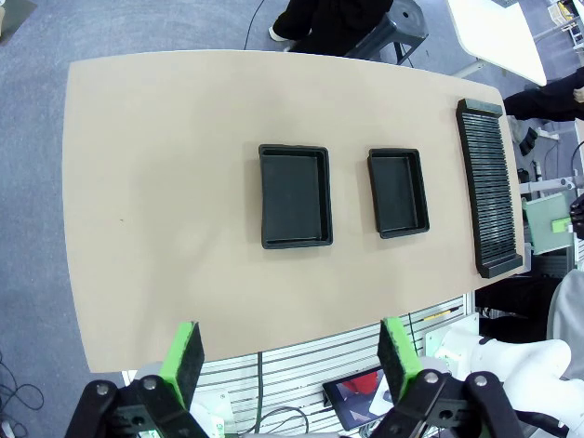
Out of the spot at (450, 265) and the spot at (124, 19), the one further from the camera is the spot at (124, 19).
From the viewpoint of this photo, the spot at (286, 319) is 62.8 cm away.
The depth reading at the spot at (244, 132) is 61.7 cm.
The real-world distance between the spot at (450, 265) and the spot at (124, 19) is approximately 174.7 cm.
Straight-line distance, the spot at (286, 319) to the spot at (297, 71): 50.7 cm.
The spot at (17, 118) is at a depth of 112.9 cm.
